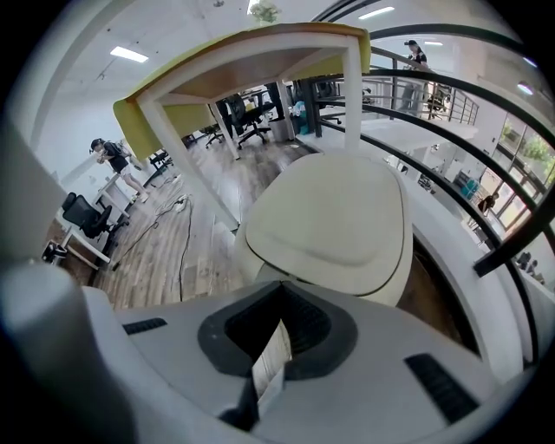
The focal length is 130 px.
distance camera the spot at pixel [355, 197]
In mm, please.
156 mm

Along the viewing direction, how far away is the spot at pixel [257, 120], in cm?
162.6 cm

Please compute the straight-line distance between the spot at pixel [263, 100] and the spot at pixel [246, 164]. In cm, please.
93.9 cm

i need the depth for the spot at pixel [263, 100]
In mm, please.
1312 mm

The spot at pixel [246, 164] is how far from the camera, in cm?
130.6 cm

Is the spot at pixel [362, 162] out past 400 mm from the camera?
No

